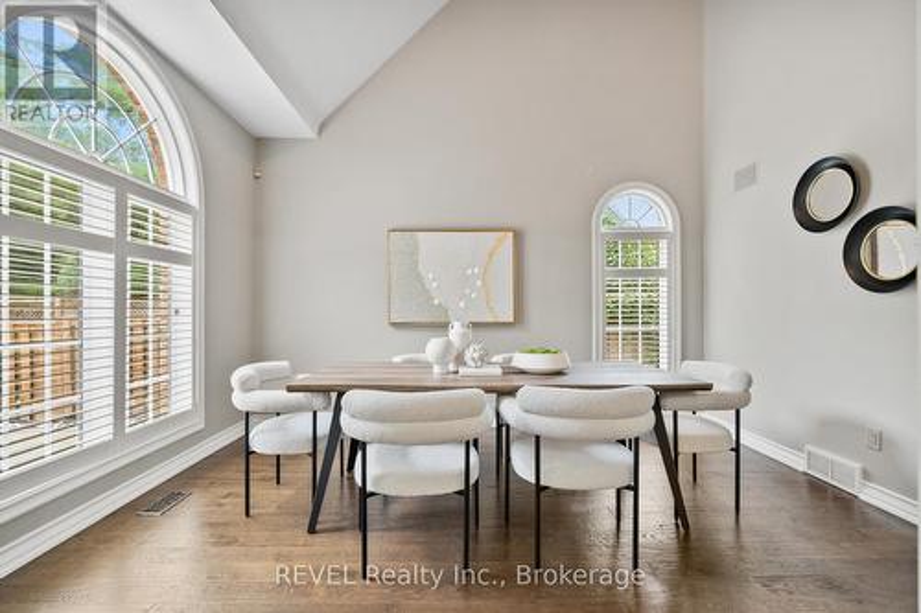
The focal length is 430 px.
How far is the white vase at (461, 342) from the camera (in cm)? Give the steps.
Edges: (455, 320), (455, 370)
Physical size ≈ 28.9 cm
Size in the image = 370 − 320 = 50 px
Distance = focal length × physical size / size in the image = 430 × 28.9 / 50 = 248.5 cm
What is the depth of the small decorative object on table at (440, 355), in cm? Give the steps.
Edges: (440, 337), (440, 374)
Physical size ≈ 20.6 cm
Size in the image = 374 − 337 = 37 px
Distance = focal length × physical size / size in the image = 430 × 20.6 / 37 = 239.4 cm
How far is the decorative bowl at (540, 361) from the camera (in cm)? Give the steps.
Edges: (510, 363), (570, 362)
Physical size ≈ 33.3 cm
Size in the image = √((570 − 510)² + (363 − 362)²) = 60 px
Distance = focal length × physical size / size in the image = 430 × 33.3 / 60 = 238.6 cm
